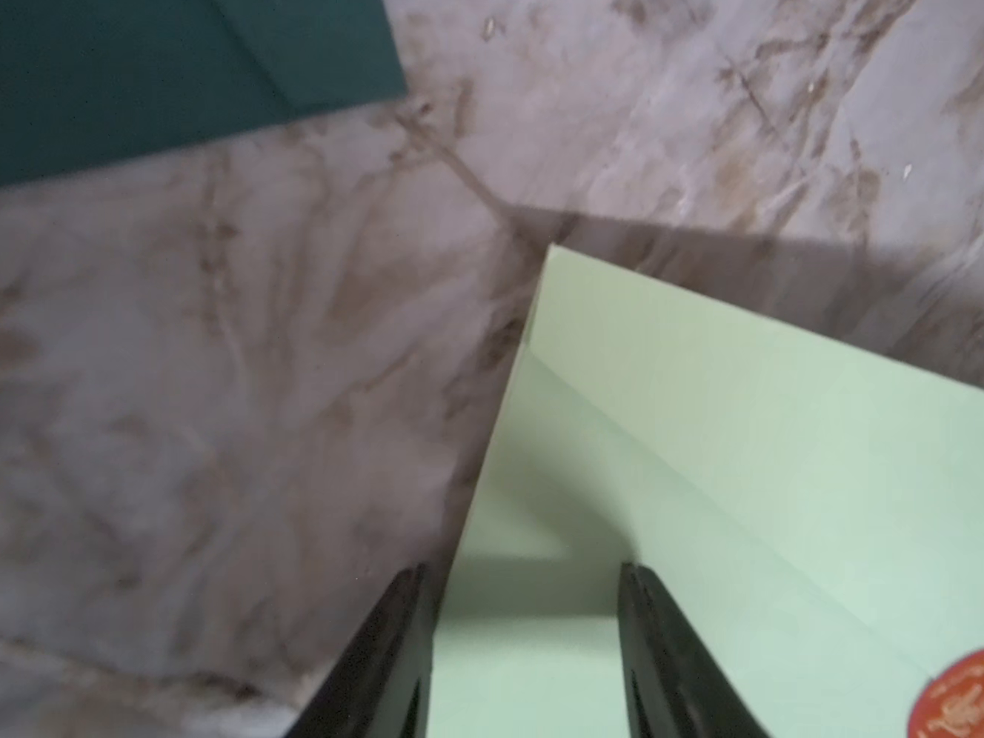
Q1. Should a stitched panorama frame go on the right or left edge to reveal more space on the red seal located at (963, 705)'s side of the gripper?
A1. right

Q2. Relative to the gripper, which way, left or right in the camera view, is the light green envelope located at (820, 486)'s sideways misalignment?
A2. right

